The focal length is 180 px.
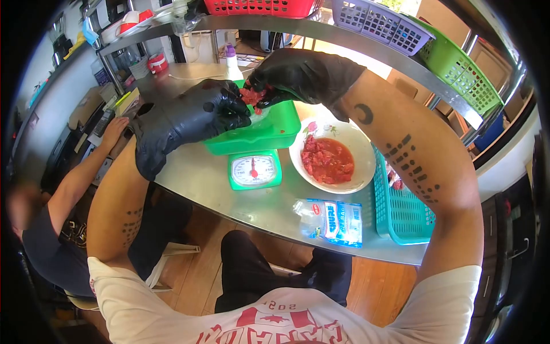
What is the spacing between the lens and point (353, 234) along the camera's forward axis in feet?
1.195

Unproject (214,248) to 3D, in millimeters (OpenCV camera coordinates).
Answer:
(-423, 501, 1071)

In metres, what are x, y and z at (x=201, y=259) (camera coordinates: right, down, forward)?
(-0.516, 0.583, 1.031)

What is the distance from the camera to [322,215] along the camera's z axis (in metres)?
0.350

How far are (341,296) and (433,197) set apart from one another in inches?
19.93

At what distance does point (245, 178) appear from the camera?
0.391 m

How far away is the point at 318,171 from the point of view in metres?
0.420

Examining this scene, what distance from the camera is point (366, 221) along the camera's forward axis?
1.384 ft

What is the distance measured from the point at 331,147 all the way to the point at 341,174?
0.279ft

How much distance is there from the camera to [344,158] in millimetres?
445

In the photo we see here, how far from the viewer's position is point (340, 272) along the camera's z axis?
50.6 centimetres

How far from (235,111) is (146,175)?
5.42 inches

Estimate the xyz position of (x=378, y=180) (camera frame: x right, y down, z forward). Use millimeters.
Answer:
(268, 17, 407)

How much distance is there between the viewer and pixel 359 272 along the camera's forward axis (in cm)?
101.2

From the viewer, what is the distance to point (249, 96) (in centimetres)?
24.7
